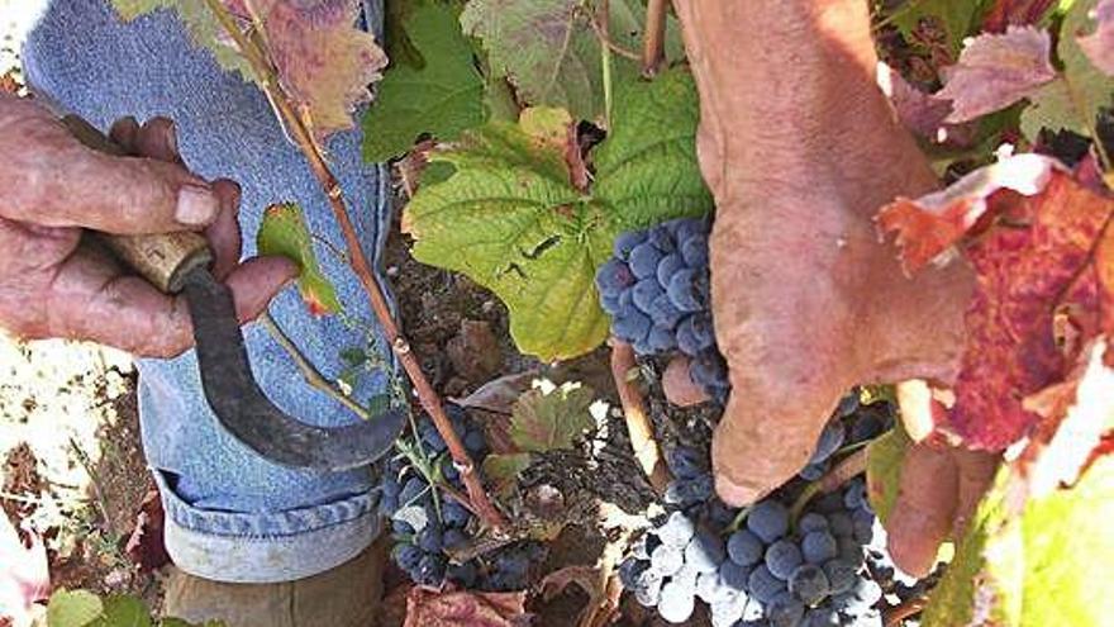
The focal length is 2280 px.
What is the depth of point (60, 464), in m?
2.190
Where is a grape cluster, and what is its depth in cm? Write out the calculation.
Location: (665, 297)
Endpoints: (637, 231), (720, 402)
Size in pixels = √((720 − 637)² + (402 − 231)²) = 190 px
Actual size ≈ 9.5 cm
Distance = focal length × actual size / size in pixels = 2280 × 9.5 / 190 = 114.0 cm
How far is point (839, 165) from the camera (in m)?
0.940
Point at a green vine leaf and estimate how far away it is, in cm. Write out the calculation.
Location: (555, 212)
Endpoints: (453, 270), (696, 113)
Size in pixels = √((696 − 453)² + (270 − 113)²) = 289 px
Actual size ≈ 16.1 cm
Distance = focal length × actual size / size in pixels = 2280 × 16.1 / 289 = 127.0 cm
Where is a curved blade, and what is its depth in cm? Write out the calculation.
Location: (258, 408)
Endpoints: (185, 294), (355, 466)
Size in pixels = √((355 − 185)² + (466 − 294)²) = 242 px
Actual size ≈ 13.4 cm
Distance = focal length × actual size / size in pixels = 2280 × 13.4 / 242 = 126.2 cm
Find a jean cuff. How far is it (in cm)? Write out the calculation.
Location: (267, 538)
Endpoints: (163, 541), (379, 533)
Size in pixels = √((379 − 163)² + (541 − 533)²) = 216 px
Actual size ≈ 16.6 cm
Distance = focal length × actual size / size in pixels = 2280 × 16.6 / 216 = 175.2 cm
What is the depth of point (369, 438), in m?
1.322
